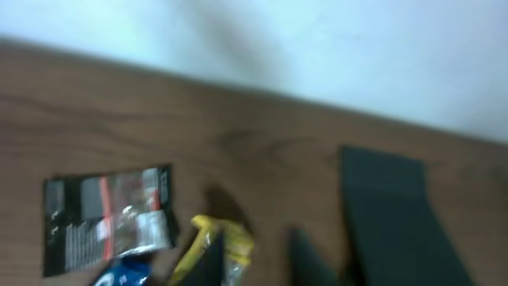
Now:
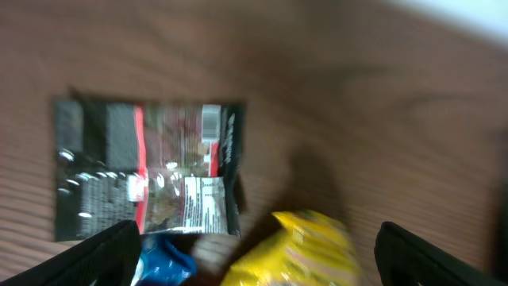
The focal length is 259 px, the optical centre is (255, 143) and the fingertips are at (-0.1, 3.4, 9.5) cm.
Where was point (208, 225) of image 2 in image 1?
[156, 243]
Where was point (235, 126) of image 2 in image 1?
[167, 178]
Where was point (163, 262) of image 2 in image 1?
[127, 272]
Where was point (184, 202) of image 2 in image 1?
[138, 231]
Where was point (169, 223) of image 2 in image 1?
[129, 248]
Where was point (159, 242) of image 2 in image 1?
[123, 262]
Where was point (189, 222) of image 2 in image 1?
[143, 244]
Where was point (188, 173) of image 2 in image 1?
[139, 212]
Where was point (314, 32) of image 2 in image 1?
[208, 118]
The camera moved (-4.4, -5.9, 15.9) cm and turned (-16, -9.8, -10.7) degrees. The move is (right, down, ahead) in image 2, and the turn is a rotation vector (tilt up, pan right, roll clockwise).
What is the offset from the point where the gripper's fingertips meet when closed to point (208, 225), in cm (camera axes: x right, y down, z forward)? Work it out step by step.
Same point in image 1: (156, 243)
Lens distortion: small
Corrected for the turn = (156, 243) rotated by (16, 9.8, 10.7) degrees = (199, 150)
Disparity in y = 150 - 225 = -75 px
Pixels from centre = 150 - 143 = 7 px
Depth = (focal length * move down - pixels from centre * move ahead) / disparity = (259 * (-5.9) - 7 * 15.9) / (-75) = (-1528.1 - 111.3) / (-75) = -1639.4 / (-75) = 21.9 cm
Right of the camera = (x - centre x) * depth / focal length = (208 - 255) * 21.9 / 259 = -4.0 cm
Down from the camera = (y - centre y) * depth / focal length = (225 - 143) * 21.9 / 259 = 6.9 cm
From the fingertips = (right, down, depth) - fingertips = (-4.0, 6.9, 21.9) - (-0.1, 3.4, 9.5) = (-3.9, 3.5, 12.4) cm
Would closing now pinch that exact spot? no
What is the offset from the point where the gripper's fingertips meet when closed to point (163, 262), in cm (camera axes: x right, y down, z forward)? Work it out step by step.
Same point in image 1: (127, 272)
Lens distortion: small
Corrected for the turn = (127, 272) rotated by (16, 9.8, 10.7) degrees = (174, 168)
Disparity in y = 168 - 262 = -94 px
Pixels from centre = 168 - 143 = 25 px
Depth = (focal length * move down - pixels from centre * move ahead) / disparity = (259 * (-5.9) - 25 * 15.9) / (-94) = (-1528.1 - 397.5) / (-94) = -1925.6 / (-94) = 20.5 cm
Right of the camera = (x - centre x) * depth / focal length = (163 - 255) * 20.5 / 259 = -7.3 cm
Down from the camera = (y - centre y) * depth / focal length = (262 - 143) * 20.5 / 259 = 9.4 cm
From the fingertips = (right, down, depth) - fingertips = (-7.3, 9.4, 20.5) - (-0.1, 3.4, 9.5) = (-7.2, 6.0, 11.0) cm
Would closing now pinch that exact spot? no
